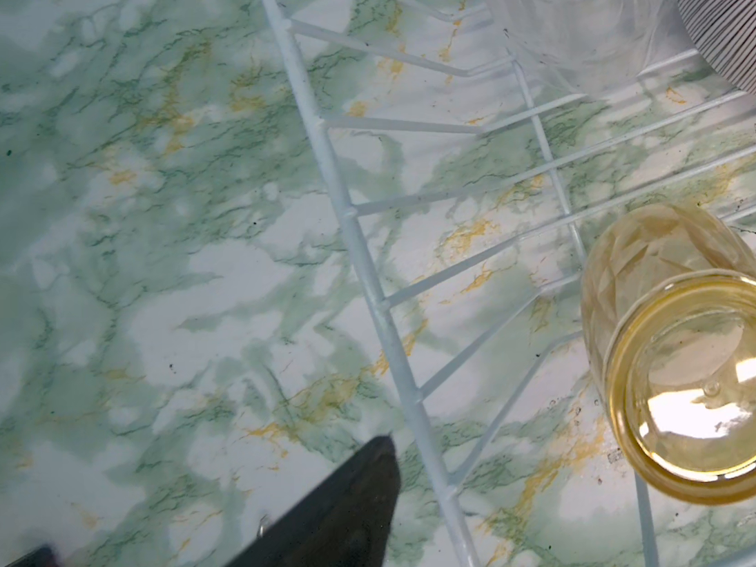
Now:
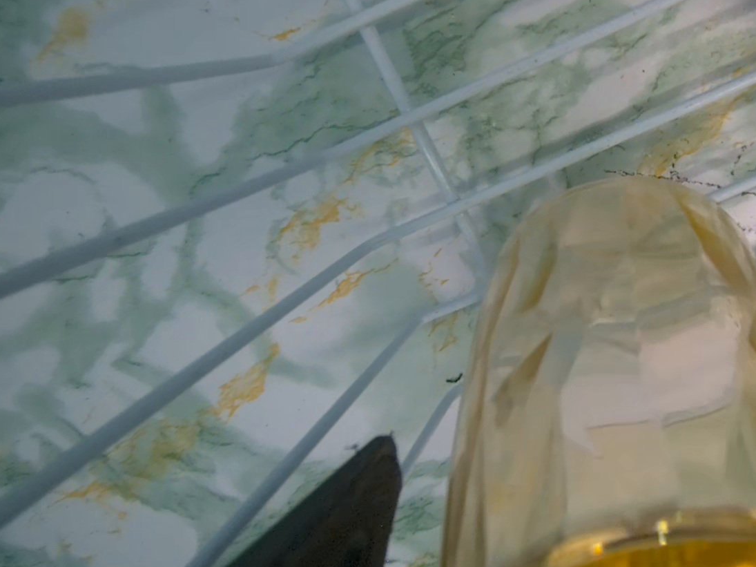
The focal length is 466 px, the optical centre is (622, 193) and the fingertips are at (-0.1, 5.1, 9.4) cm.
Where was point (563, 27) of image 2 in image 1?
[633, 124]
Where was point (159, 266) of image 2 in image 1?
[365, 258]
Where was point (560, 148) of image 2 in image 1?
[627, 195]
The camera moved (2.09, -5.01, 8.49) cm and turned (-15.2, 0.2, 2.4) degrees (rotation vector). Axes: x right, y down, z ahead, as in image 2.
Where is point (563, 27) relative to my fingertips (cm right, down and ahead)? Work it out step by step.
In image 1: (633, 124)
Lens distortion: small
With the camera's turn undone = (633, 124) rotated by (15.2, -0.2, -2.4) degrees = (626, -11)
Disparity in x = 626 - 563 = 63 px
Pixels from centre = 626 - 622 = 4 px
Depth = (focal length · move right - pixels from centre · move ahead) / disparity = (466 · 2.09 - 4 · 8.49) / 63 = (973.94 - 33.96) / 63 = 939.98 / 63 = 14.9 cm
Right of the camera ≈ -1.9 cm
Down from the camera ≈ -5.0 cm
From the fingertips = (right, down, depth) - fingertips = (-1.9, -5.0, 14.9) - (-0.1, 5.1, 9.4) = (-1.8, -10.1, 5.5) cm
Between the fingers? no
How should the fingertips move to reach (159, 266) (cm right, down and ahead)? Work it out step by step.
In image 1: (365, 258)
Lens distortion: small
With the camera's turn undone = (365, 258) rotated by (15.2, -0.2, -2.4) degrees = (364, 144)
Disparity in x = 364 - 159 = 205 px
Pixels from centre = 364 - 622 = -258 px
Depth = (focal length · move right - pixels from centre · move ahead) / disparity = (466 · 2.09 - (-258) · 8.49) / 205 = (973.94 - (-2190.42)) / 205 = 3164.36 / 205 = 15.4 cm
Right of the camera = (x - centre x) · depth / focal length = (159 - 622) · 15.4 / 466 = -15.3 cm
Down from the camera = (y - centre y) · depth / focal length = (266 - 193) · 15.4 / 466 = 2.4 cm
From the fingertips = (right, down, depth) - fingertips = (-15.3, 2.4, 15.4) - (-0.1, 5.1, 9.4) = (-15.2, -2.7, 6.0) cm
Between the fingers? no
